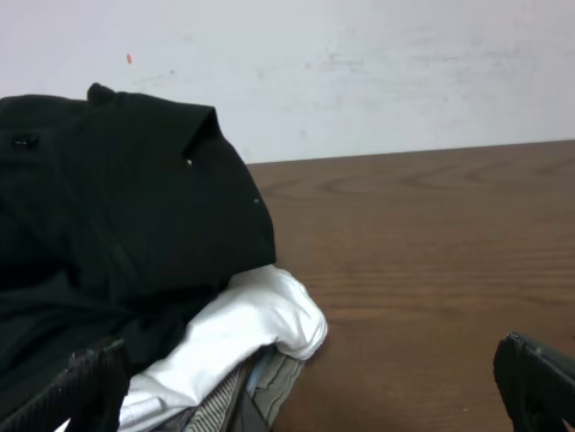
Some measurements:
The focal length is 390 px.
When you look at this photo, can you tell me which of the two, point 364,310 or the white wall @ 407,60, is positioned farther away from the camera that took it? Return JSON.
Answer: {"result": "white wall @ 407,60"}
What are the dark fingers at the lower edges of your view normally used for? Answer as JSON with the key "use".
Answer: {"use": "gripping and holding objects"}
Guess how far the point @ 85,228 is from the lens. Give it in inches. A rough figure will do. Return JSON.
Answer: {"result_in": 7}
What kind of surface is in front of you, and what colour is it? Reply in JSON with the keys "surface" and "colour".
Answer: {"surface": "wood-grain tabletop", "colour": "brown"}
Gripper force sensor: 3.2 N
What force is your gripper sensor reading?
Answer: My gripper force sensor reads 3.2 N.
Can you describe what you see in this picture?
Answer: A pile of black, white and grey fabric lies on the left of a brown wood-grain surface against a pale wall, with dark gripper tips showing at the bottom corners.
